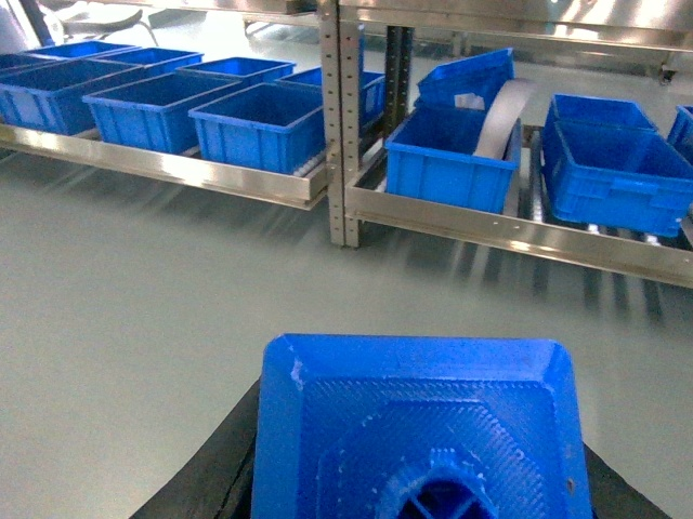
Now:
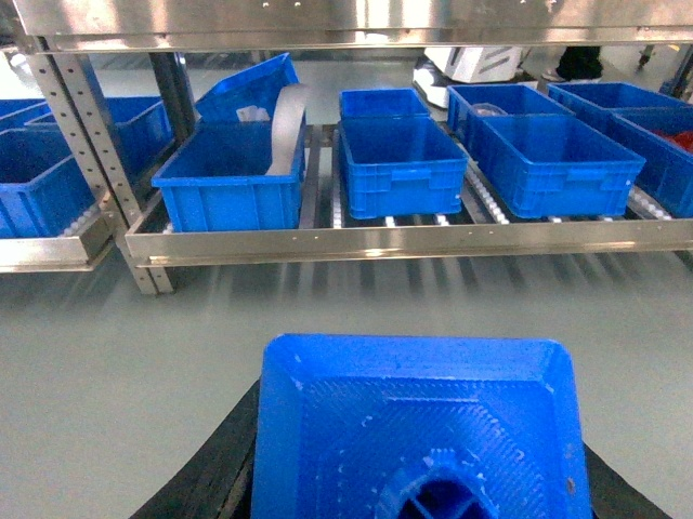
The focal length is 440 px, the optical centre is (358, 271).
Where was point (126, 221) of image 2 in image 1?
[343, 175]
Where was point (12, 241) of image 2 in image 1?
[257, 172]
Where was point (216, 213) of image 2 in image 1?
[431, 183]
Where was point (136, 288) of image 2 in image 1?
[328, 236]
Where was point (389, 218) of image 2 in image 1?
[592, 226]
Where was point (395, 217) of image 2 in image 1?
[600, 226]
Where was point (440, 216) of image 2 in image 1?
[650, 236]
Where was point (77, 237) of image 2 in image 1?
[307, 179]
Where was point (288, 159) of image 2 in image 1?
[495, 149]
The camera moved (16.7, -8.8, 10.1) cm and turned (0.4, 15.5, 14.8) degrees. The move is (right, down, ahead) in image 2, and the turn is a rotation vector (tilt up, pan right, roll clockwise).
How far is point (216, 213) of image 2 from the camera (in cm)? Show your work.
Match in image 1: (431, 183)
Lens distortion: small
Without the rotation = (431, 183) rotated by (-0.4, -15.5, -14.8) degrees = (288, 186)
Shift in x = 288 - 216 = 72 px
Pixels from centre = 288 - 358 = -70 px
Depth = (focal length * move right - pixels from centre * move ahead) / shift = (440 * 16.7 - (-70) * 10.1) / 72 = (7348 - (-707)) / 72 = 8055 / 72 = 111.9 cm
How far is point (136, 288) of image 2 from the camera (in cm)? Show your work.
Match in image 1: (328, 236)
Lens distortion: small
Without the rotation = (328, 236) rotated by (-0.4, -15.5, -14.8) degrees = (196, 262)
Shift in x = 196 - 136 = 60 px
Pixels from centre = 196 - 358 = -162 px
Depth = (focal length * move right - pixels from centre * move ahead) / shift = (440 * 16.7 - (-162) * 10.1) / 60 = (7348 - (-1636.2)) / 60 = 8984.2 / 60 = 149.7 cm
